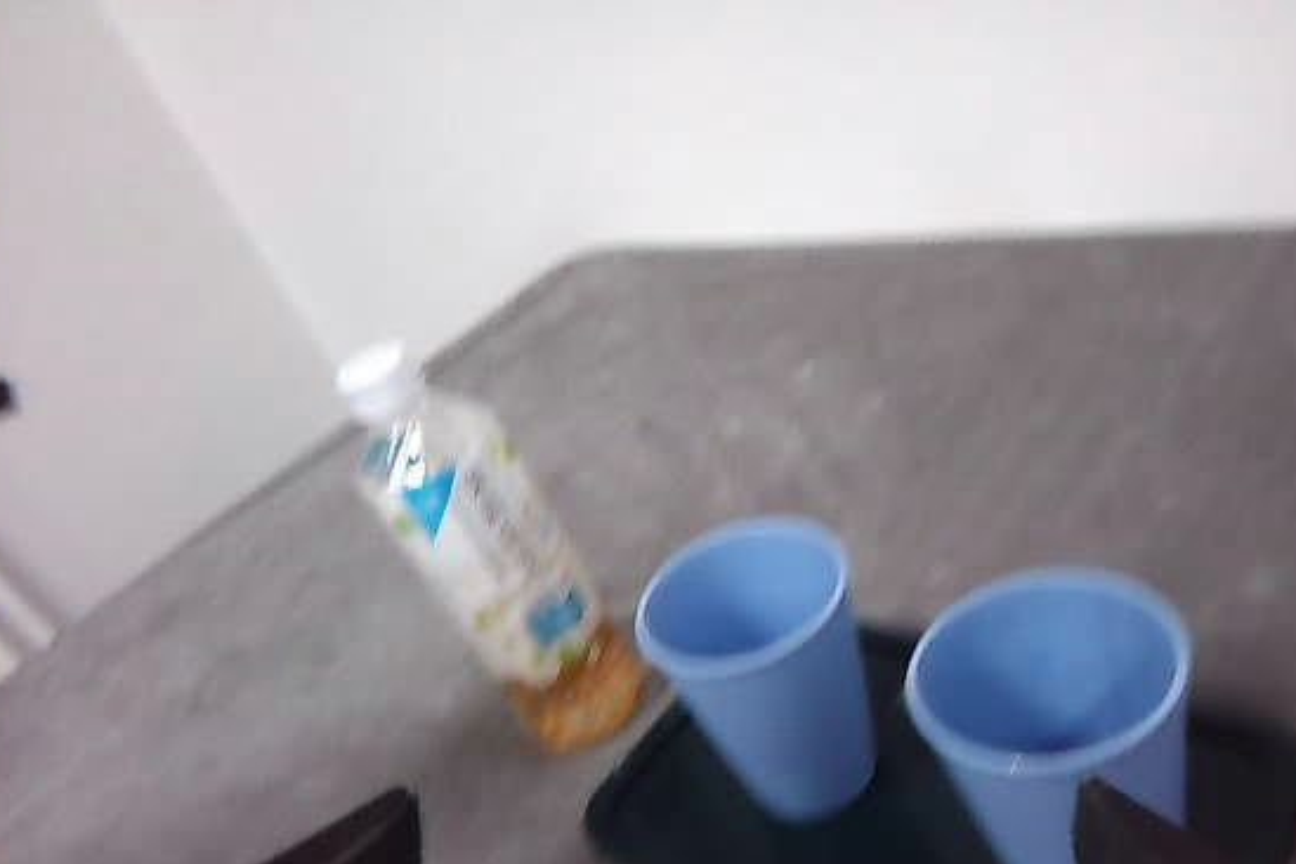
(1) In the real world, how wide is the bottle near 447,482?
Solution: 6.1 centimetres.
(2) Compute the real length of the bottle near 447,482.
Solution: 20.9 centimetres.
